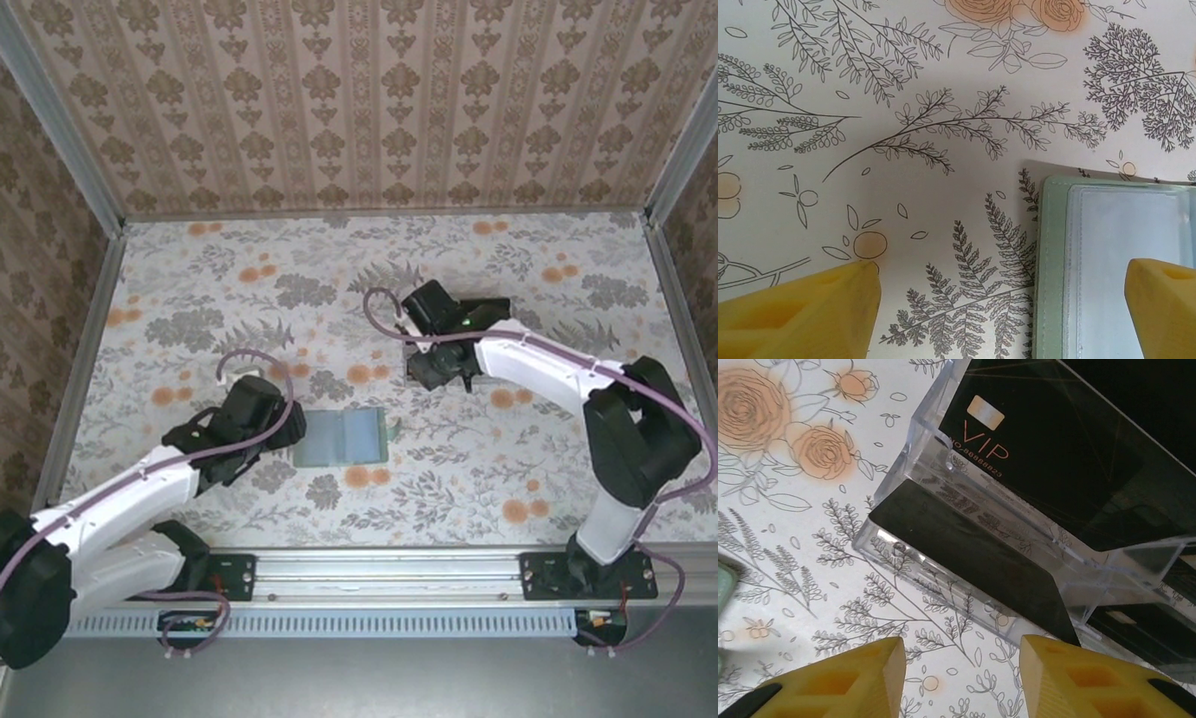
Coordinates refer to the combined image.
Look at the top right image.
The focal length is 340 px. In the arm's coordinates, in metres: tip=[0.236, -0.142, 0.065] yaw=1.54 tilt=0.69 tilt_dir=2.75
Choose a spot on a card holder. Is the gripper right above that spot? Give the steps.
Card holder: at (1125, 238)
Spot straight below the gripper: (969, 253)
Offset right in the image ≈ 0.072 m
Offset up in the image ≈ 0.005 m
Image right, in the arm's axes = (cos(yaw), sin(yaw)) = (cos(1.54), sin(1.54)) = (0.031, 1.000)
Image up, in the arm's axes = (-sin(yaw), cos(yaw)) = (-1.000, 0.031)
Move = offset right × image right + offset up × image up = 0.072 × (0.031, 1.000) + 0.005 × (-1.000, 0.031) = (-0.003, 0.072) m
Target = tip + move = (0.236, -0.142) + (-0.003, 0.072) = (0.233, -0.070) m
Length of the move = √((-0.003)² + 0.072²) = 0.072 m
Lined up (within 0.02 m)? 0.072 ≥ 0.02, so no
